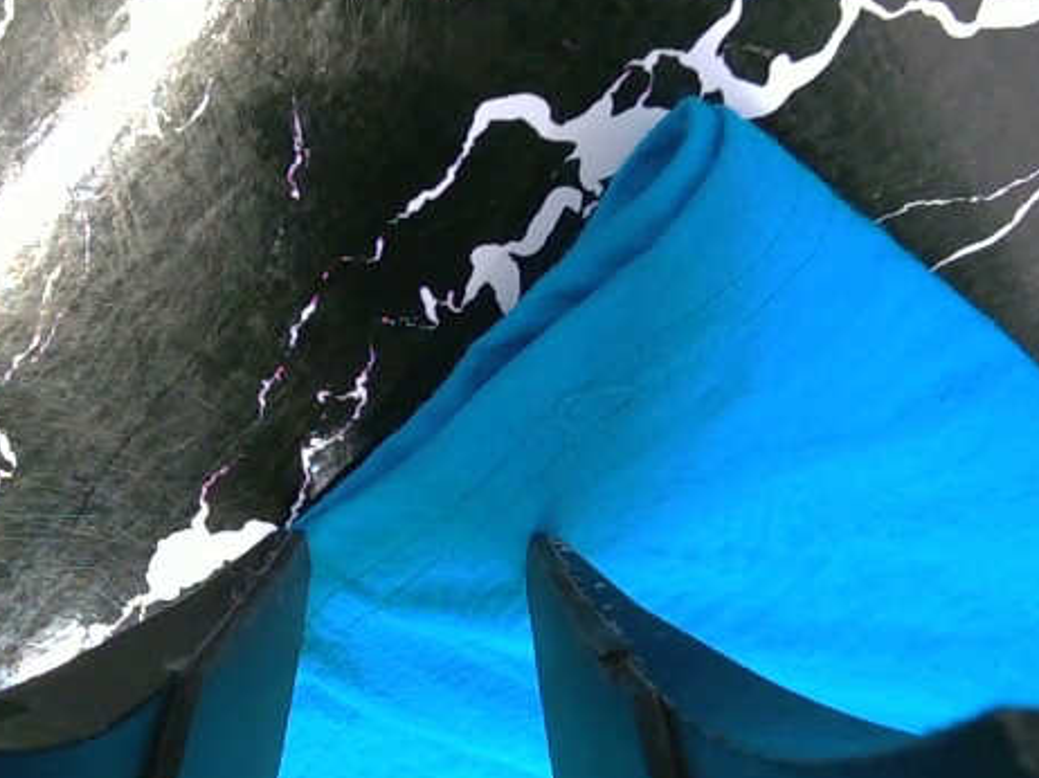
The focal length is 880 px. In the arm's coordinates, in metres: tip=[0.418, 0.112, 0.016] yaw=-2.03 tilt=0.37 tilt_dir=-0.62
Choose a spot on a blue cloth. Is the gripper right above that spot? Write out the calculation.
Blue cloth: pixel (779, 412)
Where the gripper would land: (409, 538)
Gap right in the picture ≈ 0.059 m
Gap up in the picture ≈ 0.026 m
Picture right, in the arm's axes = (cos(yaw), sin(yaw)) = (cos(-2.03), sin(-2.03)) = (-0.443, -0.896)
Picture up, in the arm's axes = (-sin(yaw), cos(yaw)) = (0.896, -0.443)
Move = gap right * picture right + gap up * picture up = 0.059 * (-0.443, -0.896) + 0.026 * (0.896, -0.443) = (-0.003, -0.064) m
New position = tip + move = (0.418, 0.112) + (-0.003, -0.064) = (0.415, 0.048) m
Distance to move = sqrt((-0.003)^2 + (-0.064)^2) = 0.064 m
Lined up (within 0.02 m)? 0.064 >= 0.02, so no
